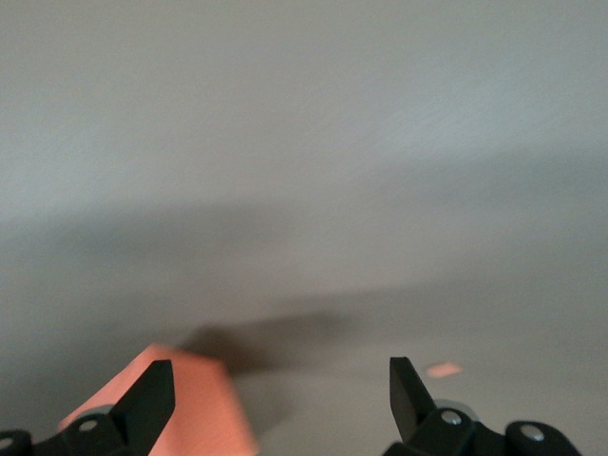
### Is 10 centimeters more than the distance from the fingertips to the orange block near (204, 418)? Answer in JSON.
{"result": true}

